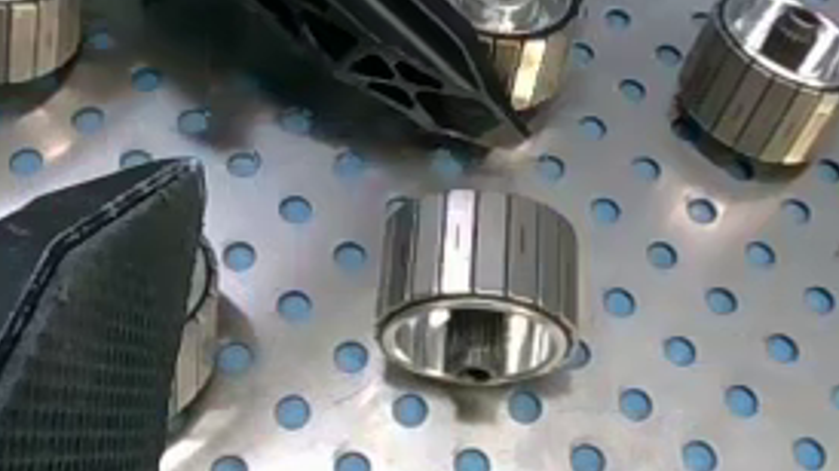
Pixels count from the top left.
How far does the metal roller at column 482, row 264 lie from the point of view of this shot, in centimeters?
around 20.0 centimeters

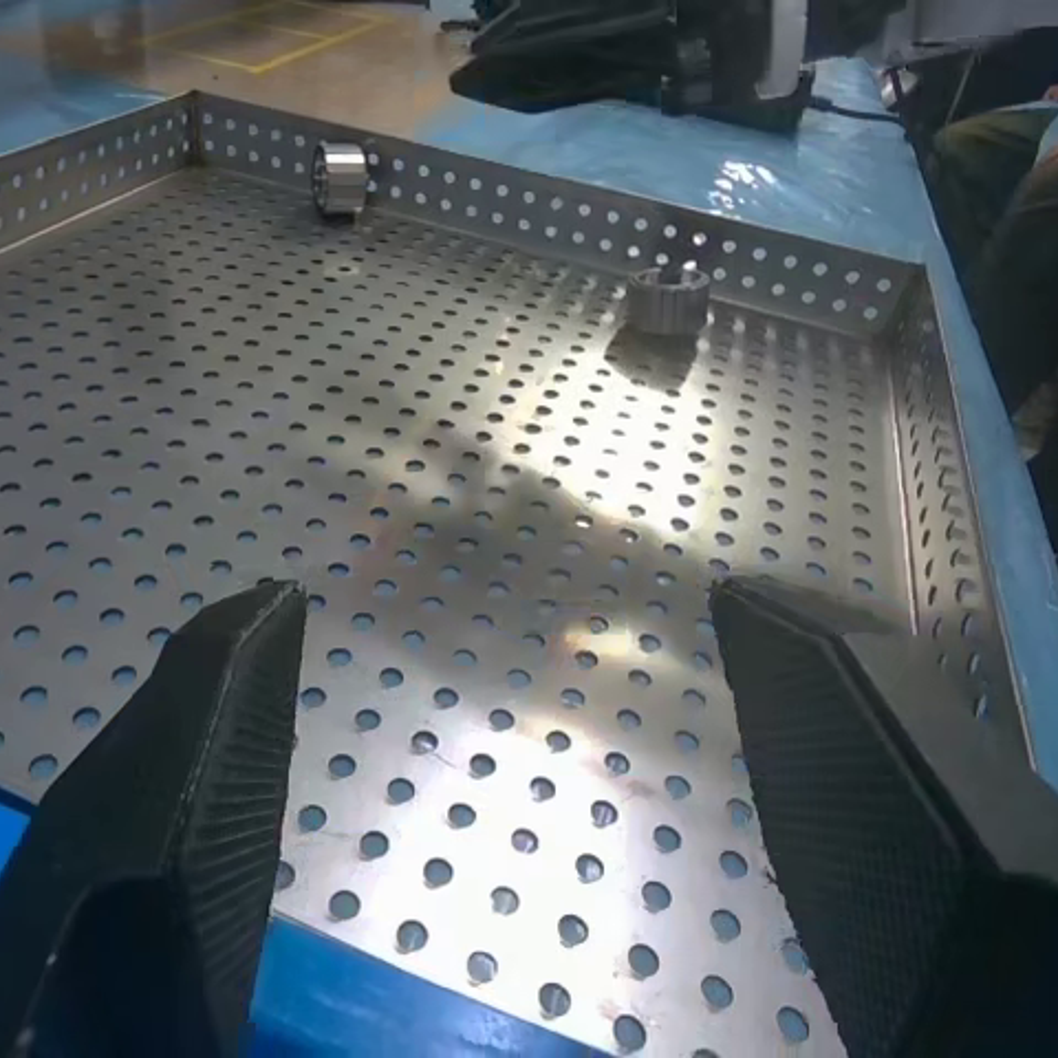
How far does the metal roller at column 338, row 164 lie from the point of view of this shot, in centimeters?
around 44.7 centimeters

